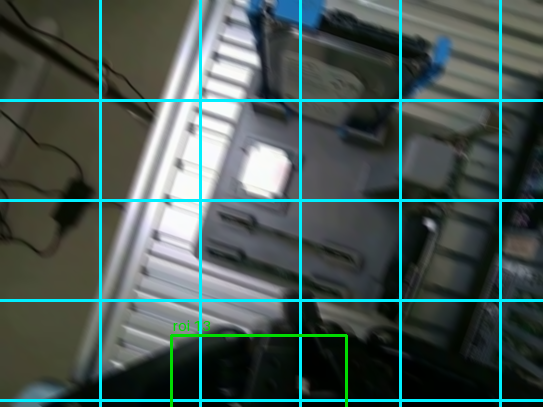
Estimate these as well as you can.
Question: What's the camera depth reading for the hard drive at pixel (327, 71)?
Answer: 22.7 cm.

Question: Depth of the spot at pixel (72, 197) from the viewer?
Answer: 122.4 cm.

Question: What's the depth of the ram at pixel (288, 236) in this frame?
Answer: 33.8 cm.

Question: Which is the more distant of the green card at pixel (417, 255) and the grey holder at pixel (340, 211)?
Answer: The grey holder.

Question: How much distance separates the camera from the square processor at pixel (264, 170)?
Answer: 32.8 cm.

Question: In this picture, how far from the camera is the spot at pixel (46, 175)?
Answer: 123.9 cm.

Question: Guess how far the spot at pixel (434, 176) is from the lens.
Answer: 19.9 cm.

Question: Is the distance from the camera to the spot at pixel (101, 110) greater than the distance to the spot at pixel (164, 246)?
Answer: Yes.

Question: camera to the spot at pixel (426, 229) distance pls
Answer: 26.4 cm.

